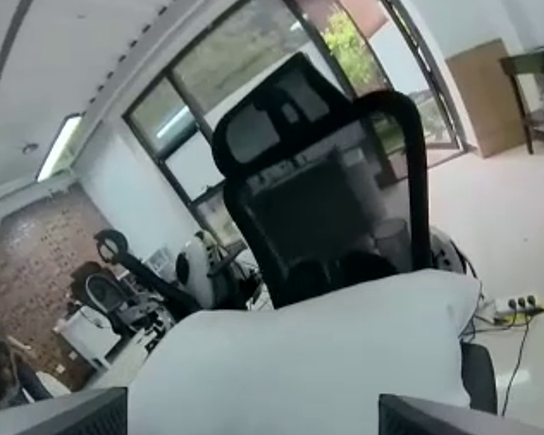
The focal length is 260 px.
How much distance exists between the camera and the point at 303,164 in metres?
0.54

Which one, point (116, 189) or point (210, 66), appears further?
point (116, 189)

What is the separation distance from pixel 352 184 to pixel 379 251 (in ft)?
0.46

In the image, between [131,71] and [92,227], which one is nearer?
[131,71]

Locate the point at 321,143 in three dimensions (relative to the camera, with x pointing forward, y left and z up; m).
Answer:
(0.499, -0.093, 0.141)

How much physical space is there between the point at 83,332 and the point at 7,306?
39.40 inches

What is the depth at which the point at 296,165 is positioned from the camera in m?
0.55

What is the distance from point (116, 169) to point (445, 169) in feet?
13.49

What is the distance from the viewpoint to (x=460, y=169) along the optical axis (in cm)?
228.9

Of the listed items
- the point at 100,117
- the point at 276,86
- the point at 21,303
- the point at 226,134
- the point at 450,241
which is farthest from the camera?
the point at 100,117

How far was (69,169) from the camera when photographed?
3.56m

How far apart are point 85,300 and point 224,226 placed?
2.20 meters

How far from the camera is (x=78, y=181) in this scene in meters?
3.65

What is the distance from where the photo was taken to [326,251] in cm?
57.9

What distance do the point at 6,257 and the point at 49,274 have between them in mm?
605

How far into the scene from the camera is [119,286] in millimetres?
2202

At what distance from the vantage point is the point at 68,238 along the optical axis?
10.242 feet

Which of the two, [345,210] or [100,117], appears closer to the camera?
[345,210]

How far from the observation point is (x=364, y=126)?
441 millimetres

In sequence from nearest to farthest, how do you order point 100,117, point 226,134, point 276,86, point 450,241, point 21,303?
point 276,86 < point 226,134 < point 450,241 < point 21,303 < point 100,117

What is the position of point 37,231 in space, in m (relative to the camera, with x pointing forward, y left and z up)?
(2.767, 3.165, -0.039)

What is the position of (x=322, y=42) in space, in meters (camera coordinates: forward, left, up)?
(2.501, -0.527, 1.795)

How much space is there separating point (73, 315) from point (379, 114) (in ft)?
11.61
